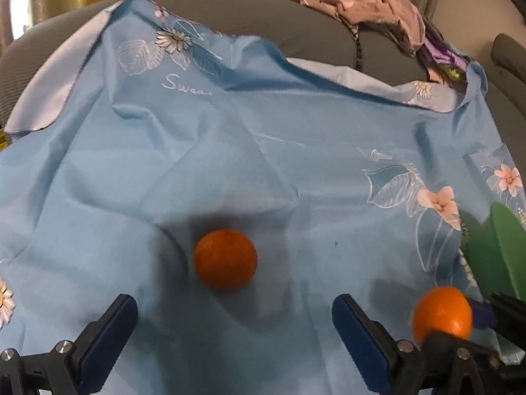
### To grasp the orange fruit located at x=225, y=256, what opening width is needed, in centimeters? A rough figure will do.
4cm.

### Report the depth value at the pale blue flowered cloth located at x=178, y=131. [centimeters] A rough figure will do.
24cm.

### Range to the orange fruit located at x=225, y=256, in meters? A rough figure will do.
0.14m.

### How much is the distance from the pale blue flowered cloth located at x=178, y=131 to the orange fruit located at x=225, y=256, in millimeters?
170mm.

